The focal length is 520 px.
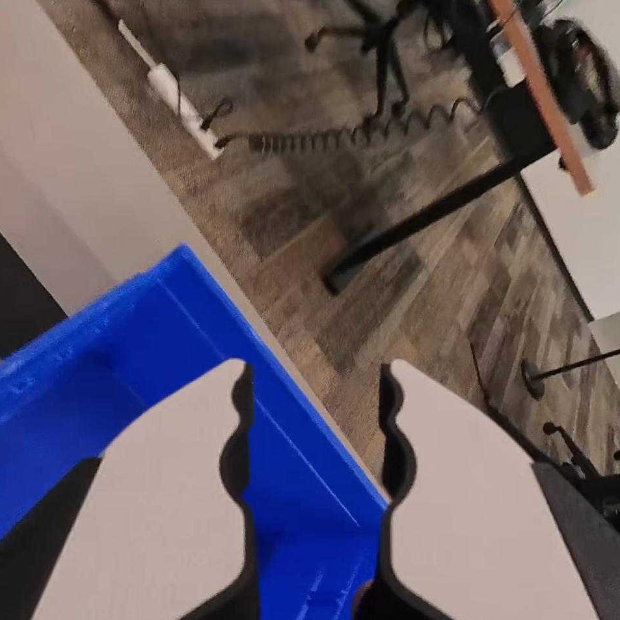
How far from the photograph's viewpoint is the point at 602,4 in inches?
140.14

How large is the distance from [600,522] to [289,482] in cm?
25.2

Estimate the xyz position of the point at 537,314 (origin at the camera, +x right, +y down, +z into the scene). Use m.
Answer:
(1.514, 0.061, 3.505)

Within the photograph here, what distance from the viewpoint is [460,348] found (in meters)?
2.437

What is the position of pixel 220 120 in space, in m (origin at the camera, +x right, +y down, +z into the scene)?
(-0.277, -0.562, 1.757)

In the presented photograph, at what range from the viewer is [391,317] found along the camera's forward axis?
208.7 centimetres

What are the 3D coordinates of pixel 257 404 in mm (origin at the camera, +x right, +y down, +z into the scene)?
(-29, 55, 290)

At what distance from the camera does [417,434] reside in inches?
3.82

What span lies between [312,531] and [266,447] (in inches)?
2.78

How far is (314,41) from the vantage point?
7.695 feet

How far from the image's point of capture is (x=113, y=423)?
1.005 ft

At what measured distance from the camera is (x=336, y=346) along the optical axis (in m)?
1.743

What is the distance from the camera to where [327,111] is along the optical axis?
2313 mm

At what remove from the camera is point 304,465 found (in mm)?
301

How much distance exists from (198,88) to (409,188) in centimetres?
124.7

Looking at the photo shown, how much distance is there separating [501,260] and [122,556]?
3.497 meters
